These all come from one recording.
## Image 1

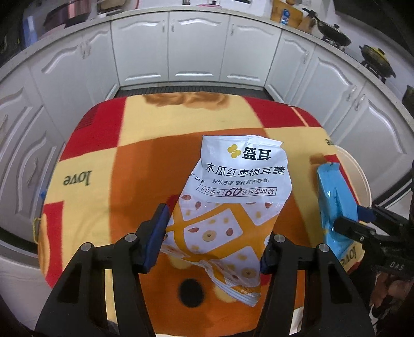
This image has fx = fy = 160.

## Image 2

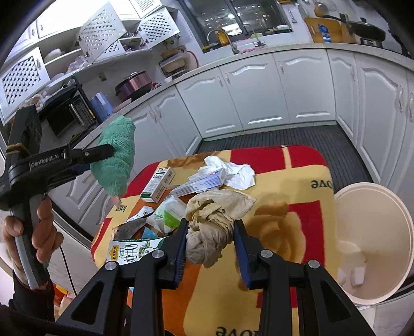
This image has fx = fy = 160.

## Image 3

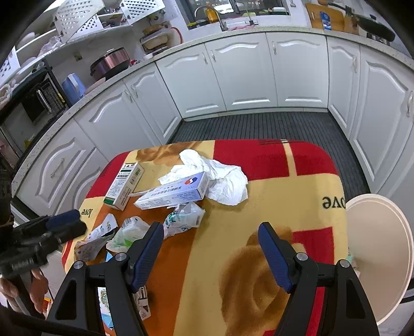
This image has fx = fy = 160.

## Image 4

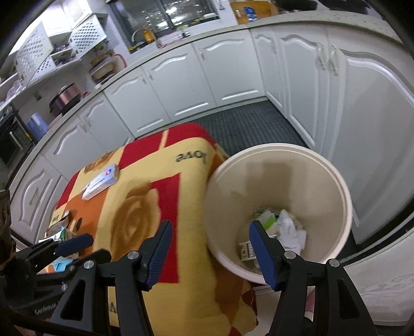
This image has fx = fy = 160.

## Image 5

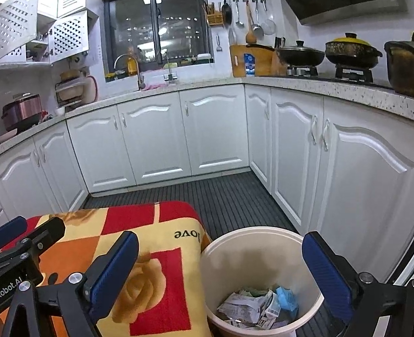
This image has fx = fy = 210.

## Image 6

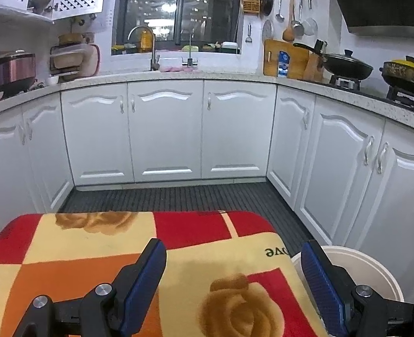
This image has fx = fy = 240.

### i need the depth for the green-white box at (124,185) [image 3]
28.1 cm

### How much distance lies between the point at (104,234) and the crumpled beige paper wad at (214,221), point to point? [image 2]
42.8 cm

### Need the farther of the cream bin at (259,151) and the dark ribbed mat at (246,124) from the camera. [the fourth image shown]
The dark ribbed mat

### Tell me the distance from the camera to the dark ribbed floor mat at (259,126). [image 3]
114.0 cm

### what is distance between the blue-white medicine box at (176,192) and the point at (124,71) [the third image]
105.0 cm

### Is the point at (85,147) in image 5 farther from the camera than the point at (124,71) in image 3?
Yes

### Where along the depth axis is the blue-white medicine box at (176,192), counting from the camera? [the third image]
20.1 cm

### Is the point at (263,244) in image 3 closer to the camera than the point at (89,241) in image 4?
Yes

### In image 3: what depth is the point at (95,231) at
25.3 cm

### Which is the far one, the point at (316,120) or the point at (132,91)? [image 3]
The point at (316,120)

